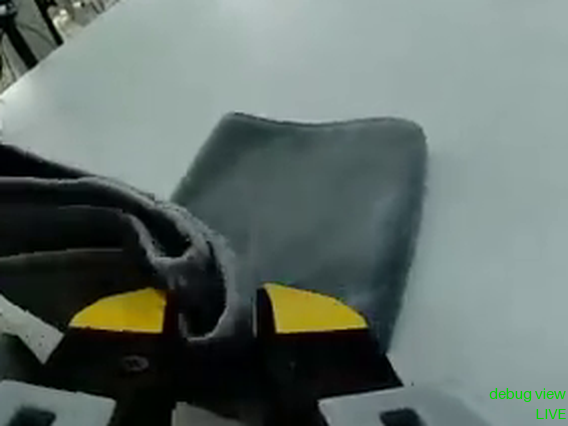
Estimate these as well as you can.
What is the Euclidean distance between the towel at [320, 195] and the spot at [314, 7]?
My estimate is 32.9cm.

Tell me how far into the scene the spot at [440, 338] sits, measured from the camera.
Estimated at 22.4cm.

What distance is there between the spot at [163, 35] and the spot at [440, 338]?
Around 55.7cm.

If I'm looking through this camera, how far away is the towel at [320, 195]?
29.0cm from the camera.

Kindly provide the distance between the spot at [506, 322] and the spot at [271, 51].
37.6cm or so.

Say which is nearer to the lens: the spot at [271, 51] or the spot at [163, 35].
The spot at [271, 51] is nearer the lens.

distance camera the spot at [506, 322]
Roughly 21.5cm from the viewpoint.

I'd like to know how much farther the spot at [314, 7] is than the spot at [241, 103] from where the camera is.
I'd say 9.4cm.

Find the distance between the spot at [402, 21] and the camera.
I'd estimate 42.8cm.

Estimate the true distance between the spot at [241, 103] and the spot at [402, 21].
20.5cm or so.

